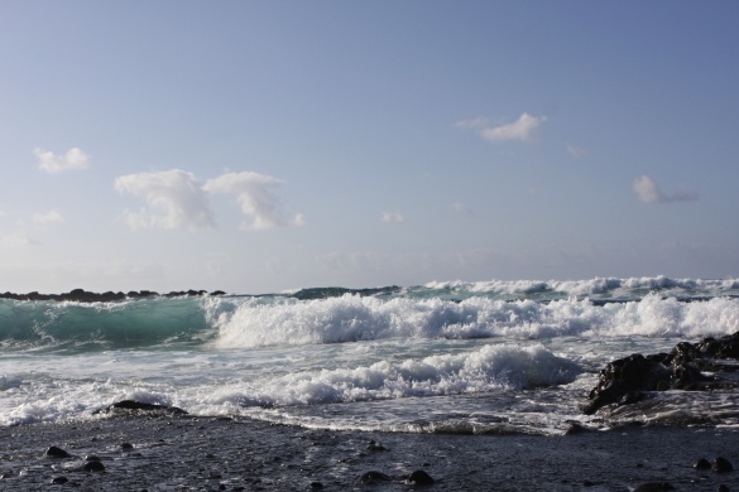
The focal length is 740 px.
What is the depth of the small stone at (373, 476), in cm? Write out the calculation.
Opposite edges: (360, 478), (390, 476)
True size ≈ 24.6 cm
Size in the image = √((390 - 360)² + (478 - 476)²) = 30 px
Depth = focal length × true size / size in the image = 740 × 24.6 / 30 = 606.8 cm
